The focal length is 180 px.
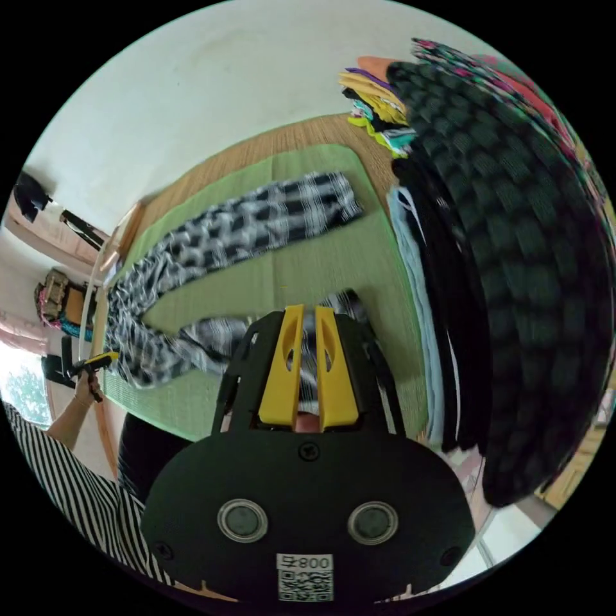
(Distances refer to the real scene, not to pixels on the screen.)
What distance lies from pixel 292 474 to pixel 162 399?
18.21 inches

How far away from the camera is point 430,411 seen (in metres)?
0.187

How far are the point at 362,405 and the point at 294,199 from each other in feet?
1.283

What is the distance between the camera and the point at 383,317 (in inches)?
9.56

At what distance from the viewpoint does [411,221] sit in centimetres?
21.9

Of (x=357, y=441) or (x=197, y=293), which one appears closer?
(x=357, y=441)

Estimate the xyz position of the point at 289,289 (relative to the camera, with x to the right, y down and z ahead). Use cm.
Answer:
(-3.5, -4.0, 29.0)

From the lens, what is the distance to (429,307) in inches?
7.97

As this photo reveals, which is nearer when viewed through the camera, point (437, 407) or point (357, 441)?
point (357, 441)

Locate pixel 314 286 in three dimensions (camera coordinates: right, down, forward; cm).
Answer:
(0.6, -4.3, 28.0)

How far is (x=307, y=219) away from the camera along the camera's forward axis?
310 millimetres

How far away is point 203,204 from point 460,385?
0.697 m

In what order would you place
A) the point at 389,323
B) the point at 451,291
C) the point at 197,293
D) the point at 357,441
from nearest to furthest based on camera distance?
the point at 357,441, the point at 451,291, the point at 389,323, the point at 197,293

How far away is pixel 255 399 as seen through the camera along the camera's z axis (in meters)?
0.063

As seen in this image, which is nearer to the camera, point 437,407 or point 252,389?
point 252,389

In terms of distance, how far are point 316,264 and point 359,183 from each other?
0.689 feet

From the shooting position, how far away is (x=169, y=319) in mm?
358

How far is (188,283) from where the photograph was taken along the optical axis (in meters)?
0.368

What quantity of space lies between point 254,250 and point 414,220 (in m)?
0.281

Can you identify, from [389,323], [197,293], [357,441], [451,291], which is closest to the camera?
[357,441]

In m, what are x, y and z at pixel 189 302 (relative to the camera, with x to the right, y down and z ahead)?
(-0.270, -0.025, 0.349)

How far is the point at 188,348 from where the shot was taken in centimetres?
29.9

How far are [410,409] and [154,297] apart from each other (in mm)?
633
